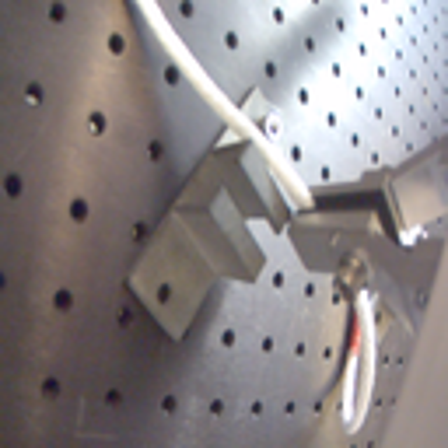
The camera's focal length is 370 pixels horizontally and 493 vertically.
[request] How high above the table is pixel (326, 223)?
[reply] 55 millimeters.
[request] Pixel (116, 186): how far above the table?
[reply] 0 millimeters.
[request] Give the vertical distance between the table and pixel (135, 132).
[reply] 0 millimeters.
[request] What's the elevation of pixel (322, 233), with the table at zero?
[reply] 54 millimeters.
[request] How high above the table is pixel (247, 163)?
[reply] 28 millimeters.
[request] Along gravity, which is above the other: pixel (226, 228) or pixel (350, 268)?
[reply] Pixel (350, 268).
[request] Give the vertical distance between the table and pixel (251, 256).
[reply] 29 millimeters.
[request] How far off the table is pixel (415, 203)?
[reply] 80 millimeters.
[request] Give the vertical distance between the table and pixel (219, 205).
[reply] 29 millimeters.
